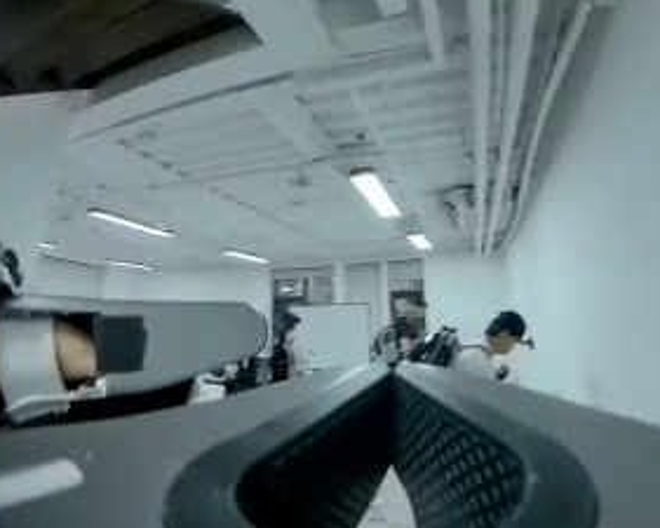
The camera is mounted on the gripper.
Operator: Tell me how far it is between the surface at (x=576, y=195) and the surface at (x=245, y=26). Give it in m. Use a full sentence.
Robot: The surface at (x=576, y=195) and the surface at (x=245, y=26) sit about 1.77 meters from each other.
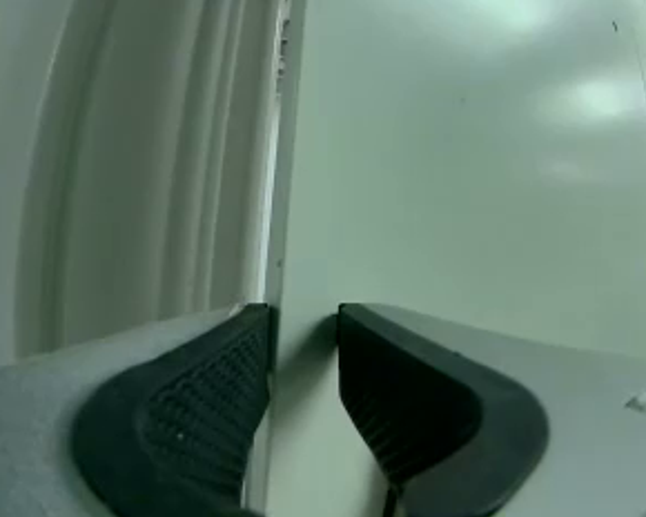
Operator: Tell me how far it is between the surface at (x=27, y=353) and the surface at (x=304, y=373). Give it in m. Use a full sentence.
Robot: The surface at (x=27, y=353) and the surface at (x=304, y=373) sit about 0.16 meters from each other.
